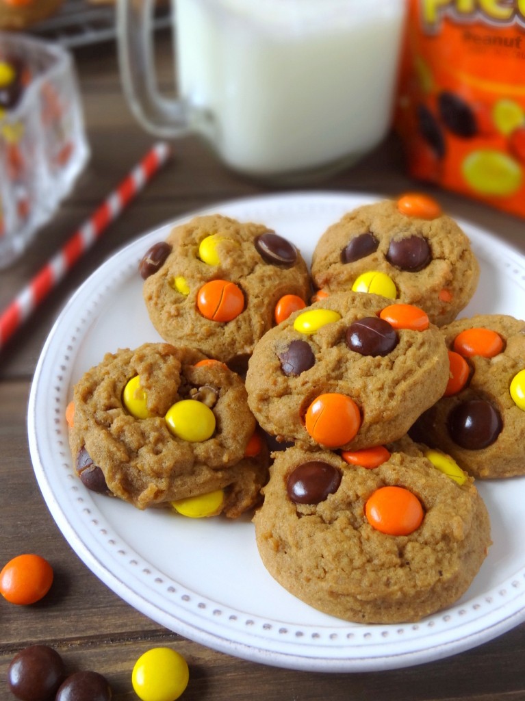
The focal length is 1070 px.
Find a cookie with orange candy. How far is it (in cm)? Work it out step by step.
Location: (372, 531)
Opposite edges: (254, 519), (489, 544)
Apparent size = sqrt((489 - 254)^2 + (544 - 519)^2) = 236 px
Actual size: about 5.8 cm
Depth = focal length * actual size / apparent size = 1070 * 5.8 / 236 = 26.3 cm
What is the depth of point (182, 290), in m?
0.32
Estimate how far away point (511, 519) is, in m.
0.28
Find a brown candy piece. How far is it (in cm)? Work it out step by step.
Location: (313, 482)
Opposite edges: (287, 492), (340, 472)
Apparent size = sqrt((340 - 287)^2 + (492 - 472)^2) = 57 px
Actual size: about 1.4 cm
Depth = focal length * actual size / apparent size = 1070 * 1.4 / 57 = 26.3 cm
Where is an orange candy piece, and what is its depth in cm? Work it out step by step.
Location: (333, 419)
Opposite edges: (309, 432), (358, 407)
Apparent size = sqrt((358 - 309)^2 + (432 - 407)^2) = 55 px
Actual size: about 1.4 cm
Depth = focal length * actual size / apparent size = 1070 * 1.4 / 55 = 27.2 cm
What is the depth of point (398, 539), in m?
0.26
